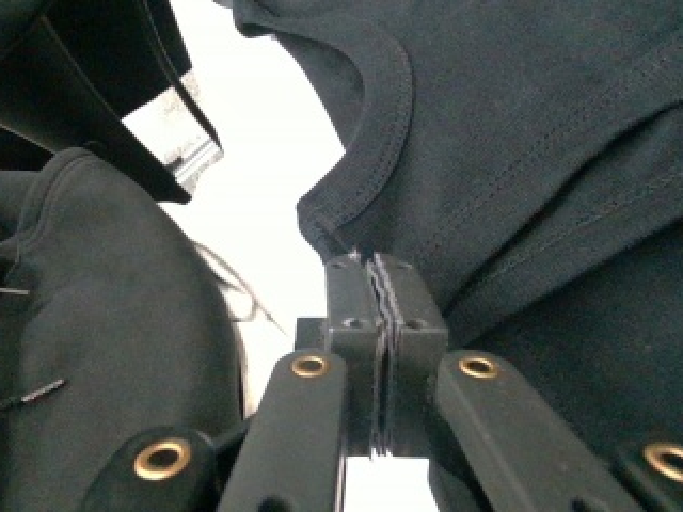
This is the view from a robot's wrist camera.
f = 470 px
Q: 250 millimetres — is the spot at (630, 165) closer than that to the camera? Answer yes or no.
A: yes
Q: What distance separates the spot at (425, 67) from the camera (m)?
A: About 0.167 metres.
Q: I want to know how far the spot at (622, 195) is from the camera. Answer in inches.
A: Estimated at 4.8 inches.
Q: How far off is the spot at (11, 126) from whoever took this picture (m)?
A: I'd say 0.389 metres.
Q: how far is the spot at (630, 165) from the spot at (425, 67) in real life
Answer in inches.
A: The distance is about 3.0 inches.
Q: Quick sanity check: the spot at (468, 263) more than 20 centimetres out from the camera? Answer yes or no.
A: no
